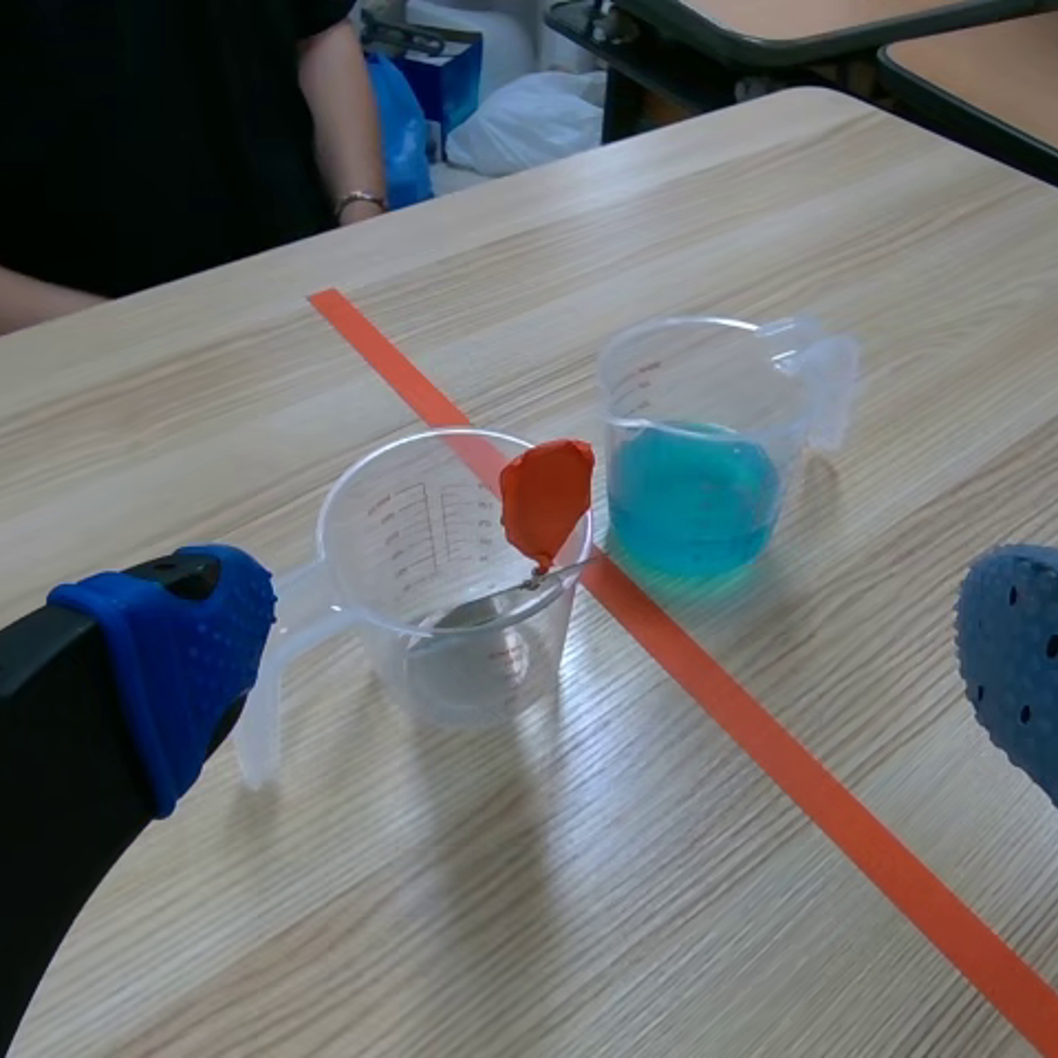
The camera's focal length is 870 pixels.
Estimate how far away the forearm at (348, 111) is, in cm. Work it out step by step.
Physical size ≈ 6.0 cm
Edge pixels: (313, 120), (373, 106)
Size in the image = √((373 − 313)² + (120 − 106)²) = 62 px
Depth = focal length × physical size / size in the image = 870 × 6.0 / 62 = 84.2 cm
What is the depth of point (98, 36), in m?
0.587
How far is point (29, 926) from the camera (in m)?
0.074
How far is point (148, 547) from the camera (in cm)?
40.0
